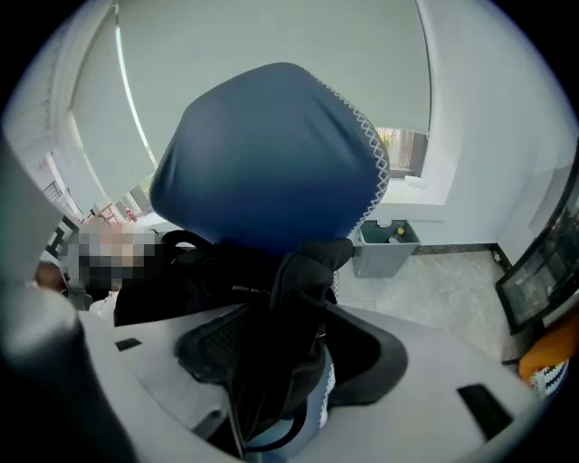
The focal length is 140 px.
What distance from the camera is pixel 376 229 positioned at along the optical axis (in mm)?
574

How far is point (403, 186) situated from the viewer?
1.842 ft

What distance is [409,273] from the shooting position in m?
0.592

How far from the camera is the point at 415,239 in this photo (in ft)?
1.446

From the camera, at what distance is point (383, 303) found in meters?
0.533

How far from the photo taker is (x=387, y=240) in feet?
1.981

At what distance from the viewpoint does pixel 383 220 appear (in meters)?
0.535

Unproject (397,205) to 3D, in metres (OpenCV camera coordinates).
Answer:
(0.449, -0.121, 0.476)

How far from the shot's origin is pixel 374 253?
0.488 metres

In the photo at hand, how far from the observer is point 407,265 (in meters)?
0.623
